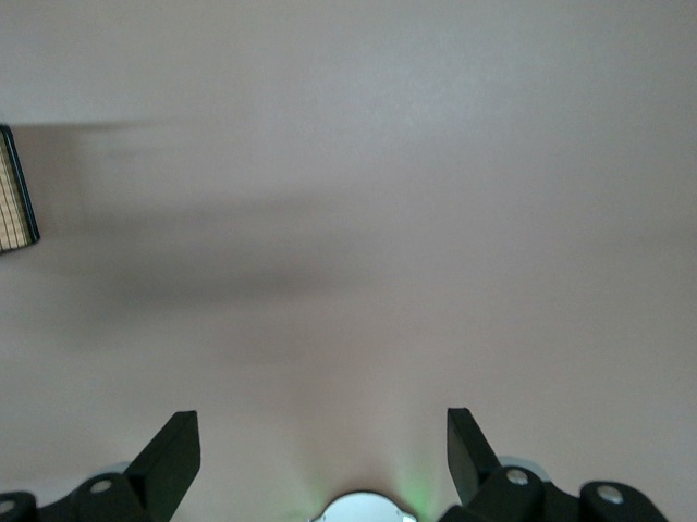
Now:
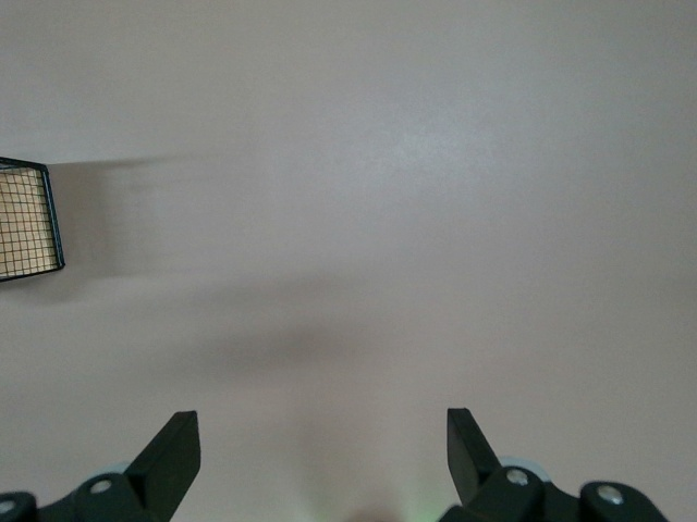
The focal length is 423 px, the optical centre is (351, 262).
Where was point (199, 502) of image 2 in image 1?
hidden
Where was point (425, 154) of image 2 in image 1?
[435, 126]
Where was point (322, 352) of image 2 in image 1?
[319, 331]
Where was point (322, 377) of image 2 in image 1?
[318, 355]
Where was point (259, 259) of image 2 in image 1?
[253, 235]
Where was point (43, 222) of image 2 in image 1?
[10, 191]
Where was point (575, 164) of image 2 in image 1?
[595, 142]
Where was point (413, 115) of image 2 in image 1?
[424, 81]
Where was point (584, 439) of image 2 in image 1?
[574, 416]
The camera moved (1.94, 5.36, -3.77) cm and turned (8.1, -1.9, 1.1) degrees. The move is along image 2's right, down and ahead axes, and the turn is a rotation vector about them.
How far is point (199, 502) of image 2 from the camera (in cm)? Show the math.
In image 1: hidden, so can't triangulate
Estimated depth ≈ 70.0 cm
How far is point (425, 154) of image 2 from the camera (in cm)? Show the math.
In image 1: (435, 126)
Lens distortion: small
With the camera's turn undone = (435, 126) rotated by (-8.1, 1.9, -1.1) degrees = (445, 187)
Shift in y = 187 - 154 = 33 px
Pixels from centre = 187 - 262 = -75 px
Depth = (focal length · move down - pixels from centre · move ahead) / shift = (423 · 5.36 - (-75) · (-3.77)) / 33 = (2267.28 - 282.75) / 33 = 1984.53 / 33 = 60.1 cm
